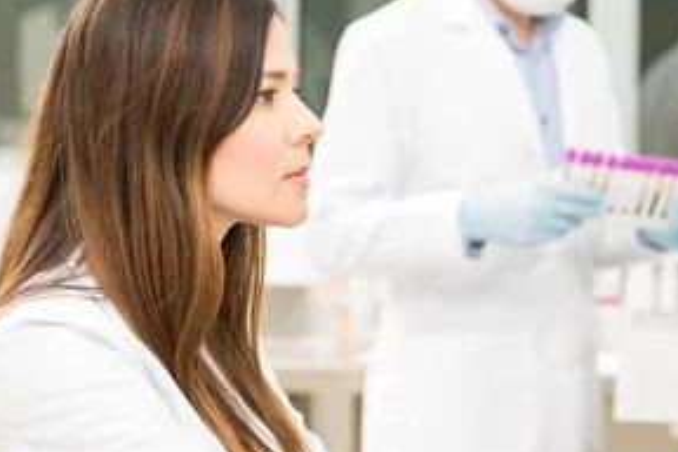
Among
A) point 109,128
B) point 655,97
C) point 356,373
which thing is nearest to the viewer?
point 109,128

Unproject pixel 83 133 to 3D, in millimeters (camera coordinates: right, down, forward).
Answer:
(-188, -69, 1373)

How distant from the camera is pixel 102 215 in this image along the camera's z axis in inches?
54.0

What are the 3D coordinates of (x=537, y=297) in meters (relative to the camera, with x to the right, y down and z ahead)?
(0.28, 0.10, 2.59)

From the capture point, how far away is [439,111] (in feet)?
8.59

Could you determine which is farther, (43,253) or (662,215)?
(662,215)

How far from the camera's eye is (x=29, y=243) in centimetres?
140

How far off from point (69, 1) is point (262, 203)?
3.14 metres

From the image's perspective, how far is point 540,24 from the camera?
9.19 ft

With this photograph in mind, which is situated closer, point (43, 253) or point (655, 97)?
point (43, 253)

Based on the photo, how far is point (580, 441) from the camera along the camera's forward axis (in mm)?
2634

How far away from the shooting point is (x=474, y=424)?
2554 millimetres

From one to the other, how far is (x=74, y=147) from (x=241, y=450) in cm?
26

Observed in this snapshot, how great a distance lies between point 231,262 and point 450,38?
1.16 meters

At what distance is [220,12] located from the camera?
4.61 feet

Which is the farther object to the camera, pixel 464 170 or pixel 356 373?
pixel 356 373

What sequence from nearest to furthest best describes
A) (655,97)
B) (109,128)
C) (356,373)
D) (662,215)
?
1. (109,128)
2. (662,215)
3. (356,373)
4. (655,97)

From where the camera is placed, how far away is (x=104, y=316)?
52.5 inches

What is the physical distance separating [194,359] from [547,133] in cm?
139

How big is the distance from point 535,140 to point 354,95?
0.90 ft

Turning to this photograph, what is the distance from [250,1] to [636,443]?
83.5 inches

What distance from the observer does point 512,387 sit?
8.42 ft

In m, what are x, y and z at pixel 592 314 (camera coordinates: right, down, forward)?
(0.37, 0.13, 2.69)
